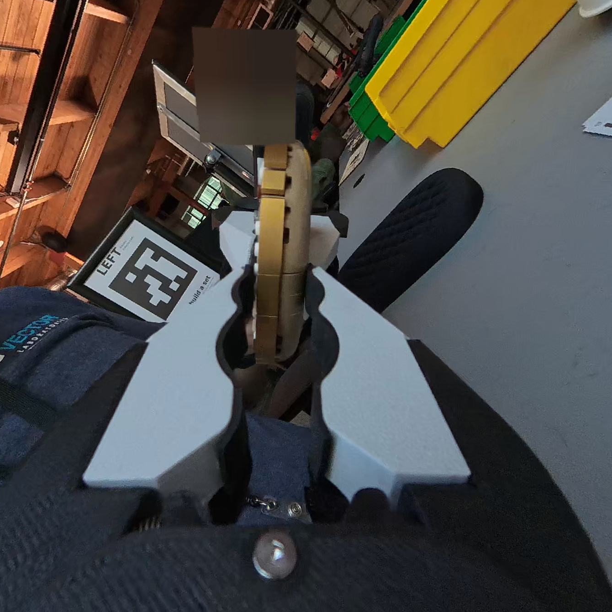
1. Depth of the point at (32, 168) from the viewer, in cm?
About 383.8 centimetres.
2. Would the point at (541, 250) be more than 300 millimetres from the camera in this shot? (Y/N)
N
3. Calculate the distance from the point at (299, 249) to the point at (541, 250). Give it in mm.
That's roughly 163 millimetres.
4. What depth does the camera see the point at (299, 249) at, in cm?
I'd estimate 12.6 centimetres.
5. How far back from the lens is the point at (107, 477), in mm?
Looks like 62 millimetres.
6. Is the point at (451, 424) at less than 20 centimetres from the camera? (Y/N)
Y
